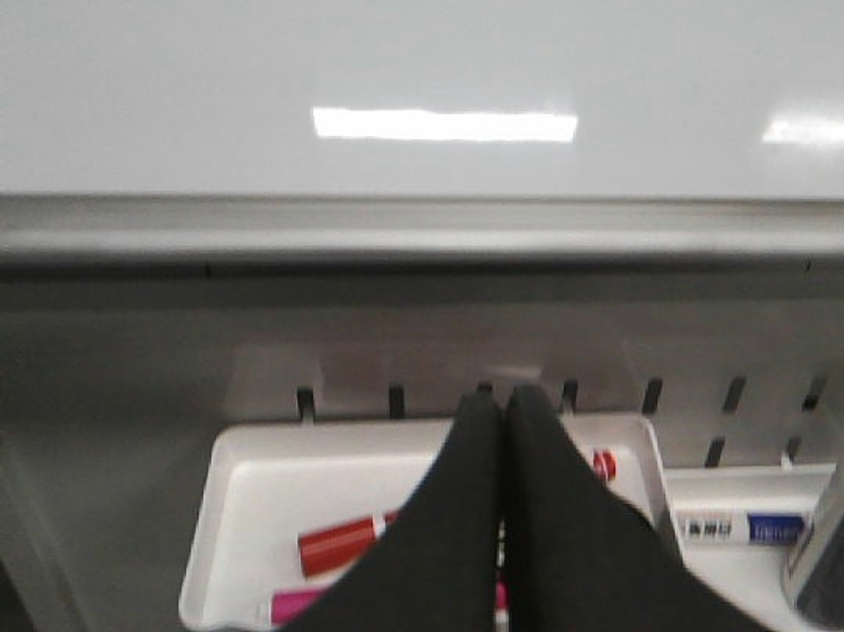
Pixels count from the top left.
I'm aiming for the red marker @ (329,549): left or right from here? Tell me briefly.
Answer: It's left for the red marker @ (329,549).
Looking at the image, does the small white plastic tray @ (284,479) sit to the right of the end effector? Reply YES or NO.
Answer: NO.
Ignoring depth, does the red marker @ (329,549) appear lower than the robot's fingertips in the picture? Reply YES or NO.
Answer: YES.
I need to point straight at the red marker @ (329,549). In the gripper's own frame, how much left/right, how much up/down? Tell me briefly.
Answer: Go 7 cm left and 16 cm down.
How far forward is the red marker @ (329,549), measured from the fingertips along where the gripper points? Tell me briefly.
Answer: Something like 16 cm.
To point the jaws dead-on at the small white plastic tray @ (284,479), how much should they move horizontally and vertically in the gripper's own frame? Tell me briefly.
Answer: Move the gripper 10 cm left and 15 cm down.
